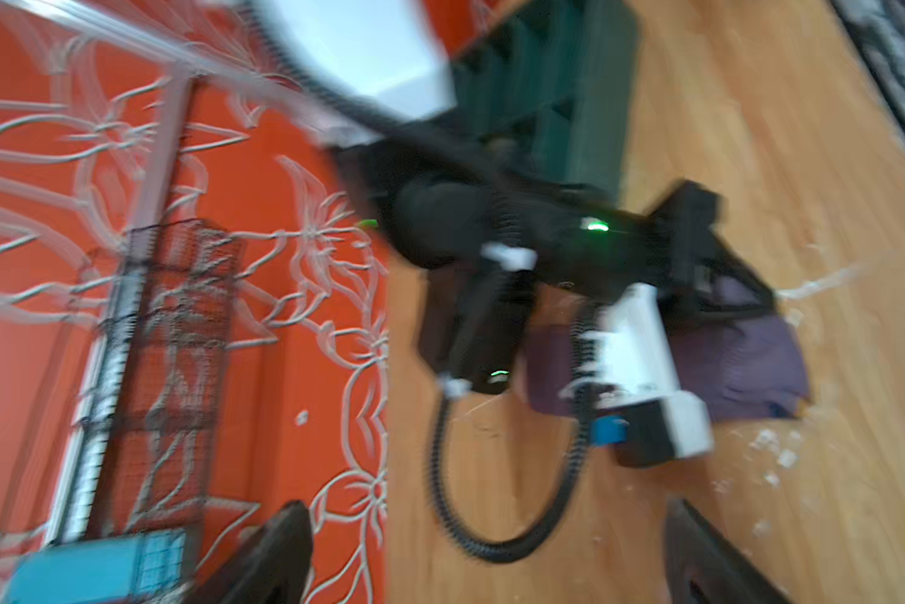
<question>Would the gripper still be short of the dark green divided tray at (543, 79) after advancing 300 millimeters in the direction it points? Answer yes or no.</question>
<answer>Yes.</answer>
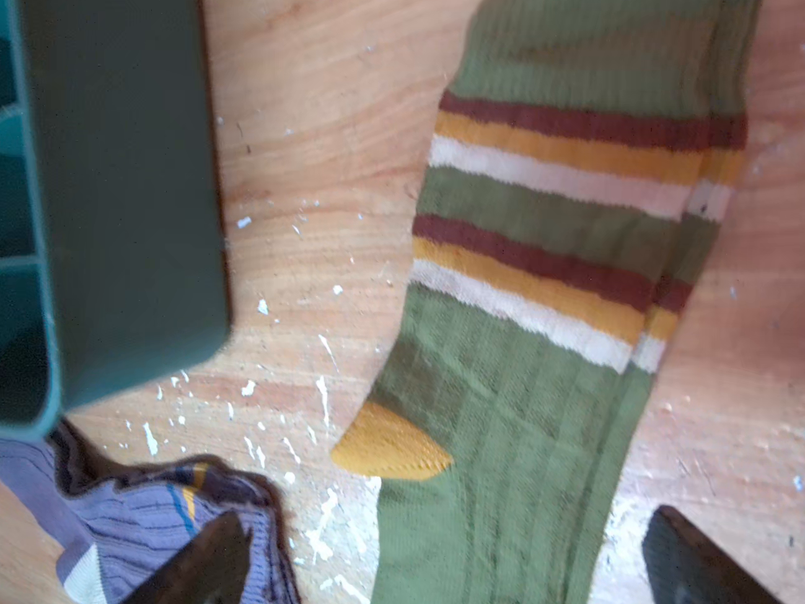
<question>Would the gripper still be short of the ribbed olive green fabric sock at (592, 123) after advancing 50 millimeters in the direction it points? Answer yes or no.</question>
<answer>Yes.</answer>
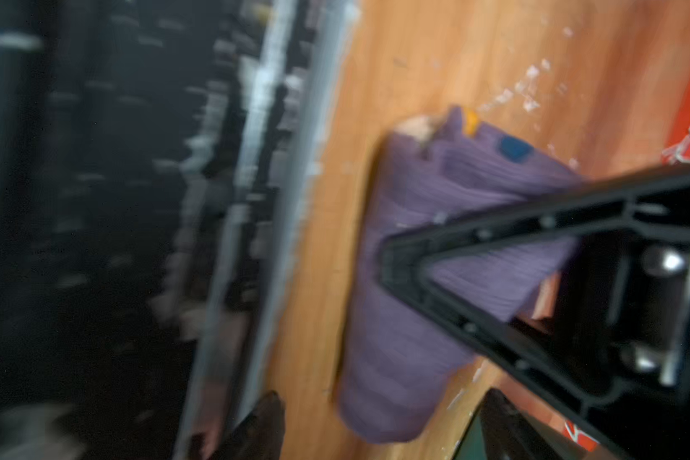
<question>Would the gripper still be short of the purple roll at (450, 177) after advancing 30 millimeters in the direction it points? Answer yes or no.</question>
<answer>No.</answer>
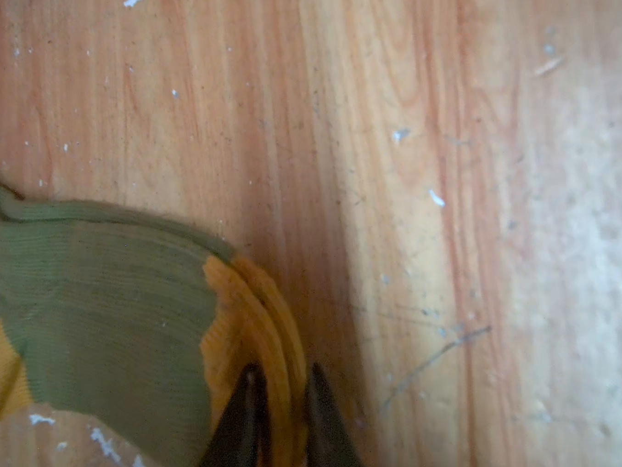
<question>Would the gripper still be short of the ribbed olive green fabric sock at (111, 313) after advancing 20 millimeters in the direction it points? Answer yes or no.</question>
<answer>Yes.</answer>
